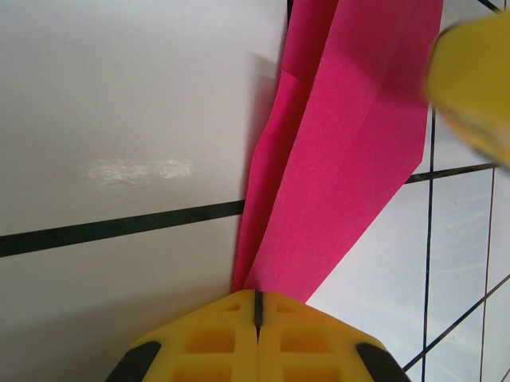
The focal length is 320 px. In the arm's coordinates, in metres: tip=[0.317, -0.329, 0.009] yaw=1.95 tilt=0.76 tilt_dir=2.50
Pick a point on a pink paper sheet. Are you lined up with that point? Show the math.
Pink paper sheet: at (356, 149)
Going straight down, the gripper lands at: (251, 303)
Error right in the image ≈ 0.048 m
Error up in the image ≈ 0.049 m
Image right, in the arm's axes = (cos(yaw), sin(yaw)) = (cos(1.95), sin(1.95)) = (-0.370, 0.929)
Image up, in the arm's axes = (-sin(yaw), cos(yaw)) = (-0.929, -0.370)
Move = error right × image right + error up × image up = 0.048 × (-0.370, 0.929) + 0.049 × (-0.929, -0.370) = (-0.063, 0.026) m
Target = tip + move = (0.317, -0.329) + (-0.063, 0.026) = (0.254, -0.303) m
Distance to move = √((-0.063)² + 0.026²) = 0.068 m
Lined up (within 0.02 m)? 0.068 ≥ 0.02, so no
